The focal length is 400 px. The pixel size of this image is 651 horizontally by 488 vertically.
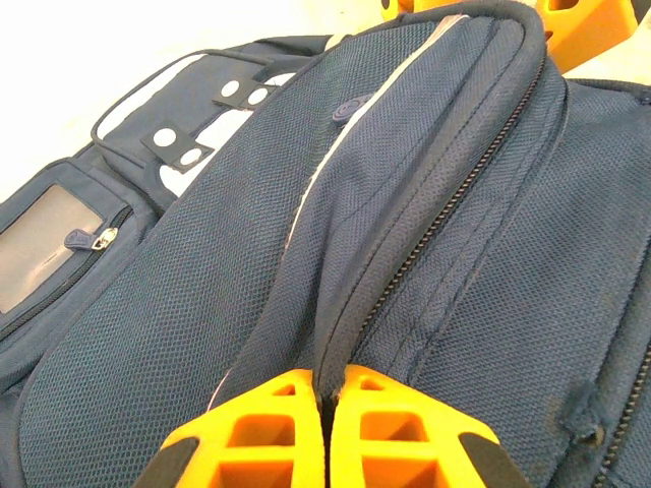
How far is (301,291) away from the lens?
0.112 meters

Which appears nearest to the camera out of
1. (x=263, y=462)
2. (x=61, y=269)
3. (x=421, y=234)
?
(x=263, y=462)

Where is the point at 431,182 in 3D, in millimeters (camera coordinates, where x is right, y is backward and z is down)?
(28, -100, -15)

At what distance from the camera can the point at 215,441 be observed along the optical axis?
0.062m

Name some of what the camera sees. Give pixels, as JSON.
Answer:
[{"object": "navy backpack", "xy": [204, 306]}]

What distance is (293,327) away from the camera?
111 mm

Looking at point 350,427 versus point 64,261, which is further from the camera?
point 64,261

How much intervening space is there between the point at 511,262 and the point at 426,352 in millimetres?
39

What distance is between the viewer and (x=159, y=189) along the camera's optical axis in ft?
0.759

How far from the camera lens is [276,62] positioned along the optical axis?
0.876ft

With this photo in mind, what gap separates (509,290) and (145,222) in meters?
0.195

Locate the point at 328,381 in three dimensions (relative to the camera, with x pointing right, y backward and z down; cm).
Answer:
(0.1, -8.0, 2.8)

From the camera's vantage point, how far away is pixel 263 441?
0.240ft

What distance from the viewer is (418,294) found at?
106 millimetres

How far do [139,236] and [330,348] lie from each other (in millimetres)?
176

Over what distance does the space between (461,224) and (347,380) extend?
5.5cm

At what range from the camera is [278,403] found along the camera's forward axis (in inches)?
2.90

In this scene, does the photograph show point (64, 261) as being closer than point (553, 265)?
No
